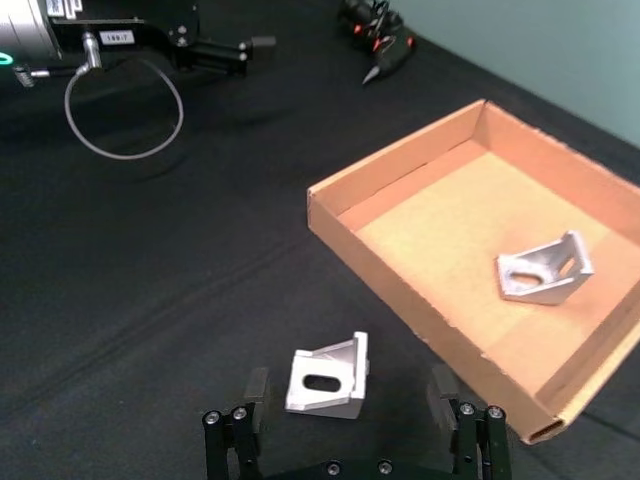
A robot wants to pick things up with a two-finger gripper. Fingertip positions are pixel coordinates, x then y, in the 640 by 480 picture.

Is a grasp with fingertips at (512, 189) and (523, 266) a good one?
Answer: No

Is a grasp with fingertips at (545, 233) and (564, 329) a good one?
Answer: Yes

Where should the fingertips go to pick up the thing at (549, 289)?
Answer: [[535, 325], [541, 231]]

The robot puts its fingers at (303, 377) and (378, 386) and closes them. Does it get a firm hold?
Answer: Yes

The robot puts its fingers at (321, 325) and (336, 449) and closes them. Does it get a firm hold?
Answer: Yes

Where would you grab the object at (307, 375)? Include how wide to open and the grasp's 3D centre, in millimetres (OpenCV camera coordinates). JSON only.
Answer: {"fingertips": [[334, 450], [341, 325]], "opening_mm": 70, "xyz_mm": [11, 79, 220]}

